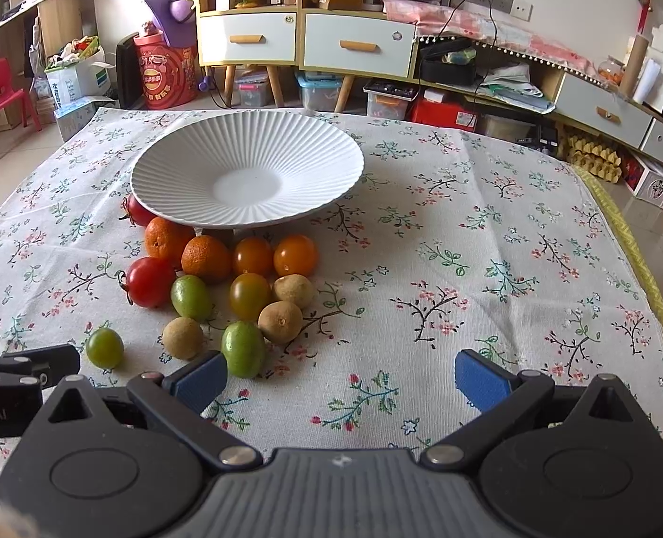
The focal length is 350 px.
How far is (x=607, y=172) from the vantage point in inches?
43.13

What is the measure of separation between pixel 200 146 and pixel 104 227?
130 mm

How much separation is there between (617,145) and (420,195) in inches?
54.58

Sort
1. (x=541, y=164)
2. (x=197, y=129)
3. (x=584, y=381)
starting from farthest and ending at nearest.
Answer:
(x=541, y=164) → (x=197, y=129) → (x=584, y=381)

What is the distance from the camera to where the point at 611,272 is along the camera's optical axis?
0.273 m

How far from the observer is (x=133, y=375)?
19.7 cm

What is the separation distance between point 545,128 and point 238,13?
3.836 feet

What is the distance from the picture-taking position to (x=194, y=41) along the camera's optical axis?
109.3 cm

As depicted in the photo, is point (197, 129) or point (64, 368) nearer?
point (64, 368)

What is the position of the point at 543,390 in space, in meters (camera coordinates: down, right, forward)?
(0.031, 0.053, 0.073)

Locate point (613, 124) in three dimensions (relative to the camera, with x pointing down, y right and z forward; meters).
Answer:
(-0.558, 1.072, 0.931)

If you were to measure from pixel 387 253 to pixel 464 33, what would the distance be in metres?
1.037

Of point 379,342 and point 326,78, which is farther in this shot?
point 326,78

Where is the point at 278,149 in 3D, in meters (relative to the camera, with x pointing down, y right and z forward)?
(-0.125, -0.056, 0.349)

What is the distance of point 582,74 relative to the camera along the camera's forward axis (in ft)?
2.799

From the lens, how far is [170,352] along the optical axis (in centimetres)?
20.1

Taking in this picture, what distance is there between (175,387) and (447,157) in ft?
1.283

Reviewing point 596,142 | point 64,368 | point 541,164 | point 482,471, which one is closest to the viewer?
point 482,471

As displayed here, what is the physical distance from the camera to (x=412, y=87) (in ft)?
3.624

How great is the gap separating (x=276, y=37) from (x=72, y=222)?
102.8 cm

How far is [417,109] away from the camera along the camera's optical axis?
1.130 metres

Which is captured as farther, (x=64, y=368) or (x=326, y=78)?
(x=326, y=78)

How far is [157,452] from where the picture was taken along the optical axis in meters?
0.052
